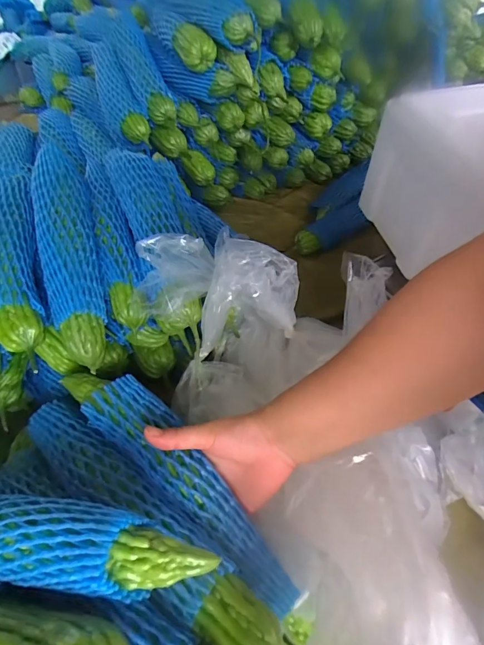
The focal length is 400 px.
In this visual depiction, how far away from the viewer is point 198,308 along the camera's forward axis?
1.386 ft

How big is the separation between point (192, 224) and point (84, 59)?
2.144 ft

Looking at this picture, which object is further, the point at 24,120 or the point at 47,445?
the point at 24,120

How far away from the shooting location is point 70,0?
1011 millimetres

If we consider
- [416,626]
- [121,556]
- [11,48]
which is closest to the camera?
[121,556]

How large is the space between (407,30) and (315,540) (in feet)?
2.620

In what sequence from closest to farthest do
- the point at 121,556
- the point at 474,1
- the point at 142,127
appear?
the point at 121,556 < the point at 142,127 < the point at 474,1

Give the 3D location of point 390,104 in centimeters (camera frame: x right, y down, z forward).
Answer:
(17.8, -26.0, 47.2)

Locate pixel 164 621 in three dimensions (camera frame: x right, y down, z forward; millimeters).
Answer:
(-52, 202, 266)

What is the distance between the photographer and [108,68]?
655mm

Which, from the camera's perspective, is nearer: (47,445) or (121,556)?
(121,556)

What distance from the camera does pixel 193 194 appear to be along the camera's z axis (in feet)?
2.412

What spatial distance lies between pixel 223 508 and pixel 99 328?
21.3 cm

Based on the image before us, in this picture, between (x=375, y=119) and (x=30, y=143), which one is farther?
(x=375, y=119)

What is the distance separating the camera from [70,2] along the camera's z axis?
101.3 cm

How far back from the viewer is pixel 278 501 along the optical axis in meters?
0.368

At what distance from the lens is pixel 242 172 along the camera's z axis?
0.739 meters

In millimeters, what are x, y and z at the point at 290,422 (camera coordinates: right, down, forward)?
(40, 83, 330)

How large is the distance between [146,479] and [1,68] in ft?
3.976

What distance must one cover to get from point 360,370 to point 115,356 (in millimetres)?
286

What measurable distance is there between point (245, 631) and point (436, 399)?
207 millimetres

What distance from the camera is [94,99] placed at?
0.693 meters

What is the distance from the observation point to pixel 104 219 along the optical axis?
0.466 metres
